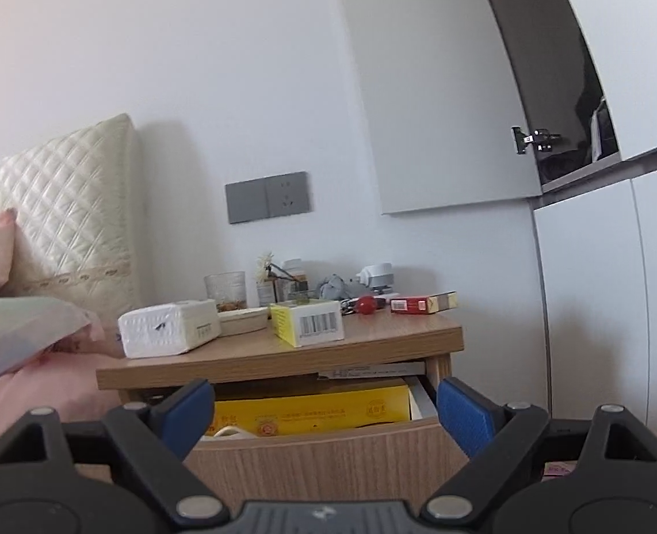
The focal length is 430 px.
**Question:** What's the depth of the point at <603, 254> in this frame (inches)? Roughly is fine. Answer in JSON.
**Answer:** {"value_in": 23}

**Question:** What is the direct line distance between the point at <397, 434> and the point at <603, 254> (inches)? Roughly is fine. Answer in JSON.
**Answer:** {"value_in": 22}

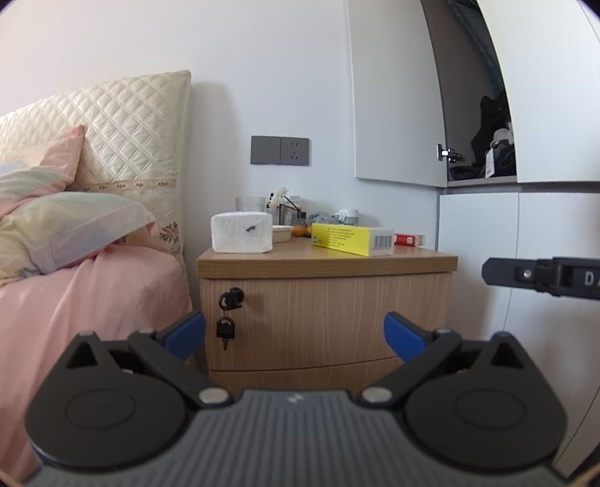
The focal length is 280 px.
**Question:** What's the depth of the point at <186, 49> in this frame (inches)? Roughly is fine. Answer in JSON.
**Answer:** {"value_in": 27}

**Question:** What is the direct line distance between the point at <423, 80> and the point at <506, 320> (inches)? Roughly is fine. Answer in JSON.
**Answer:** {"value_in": 33}

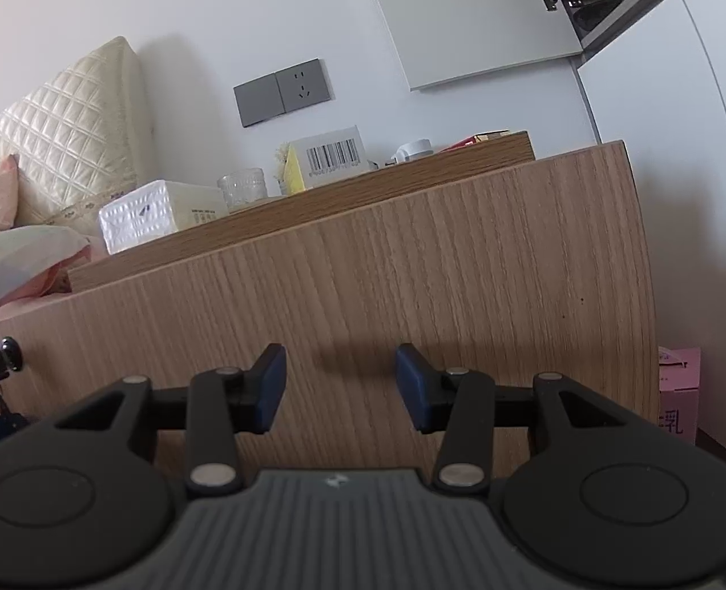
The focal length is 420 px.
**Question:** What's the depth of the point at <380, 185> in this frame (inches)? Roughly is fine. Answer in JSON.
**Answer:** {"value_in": 11}

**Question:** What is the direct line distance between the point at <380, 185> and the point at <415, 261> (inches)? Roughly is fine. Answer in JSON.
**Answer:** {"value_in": 6}

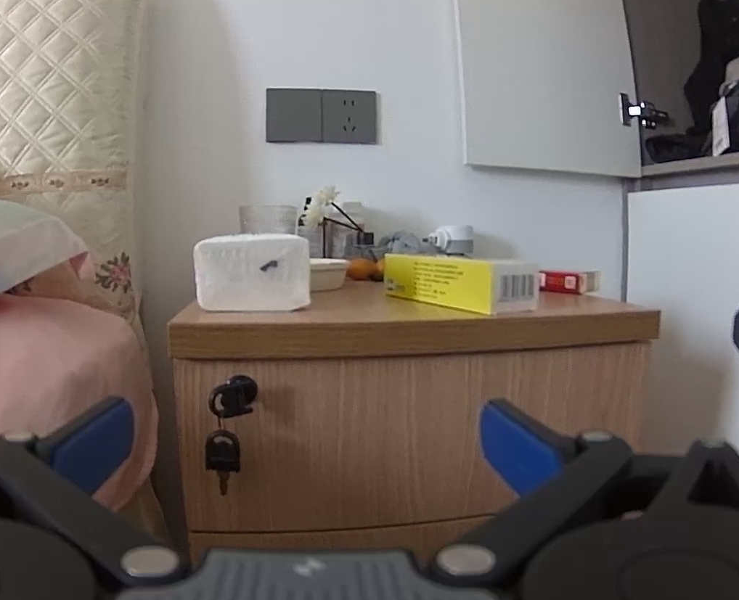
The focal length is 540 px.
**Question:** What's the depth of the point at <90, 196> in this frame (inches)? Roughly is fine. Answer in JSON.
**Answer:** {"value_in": 24}

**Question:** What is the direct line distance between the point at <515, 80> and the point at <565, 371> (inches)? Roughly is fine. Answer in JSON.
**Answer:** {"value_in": 23}

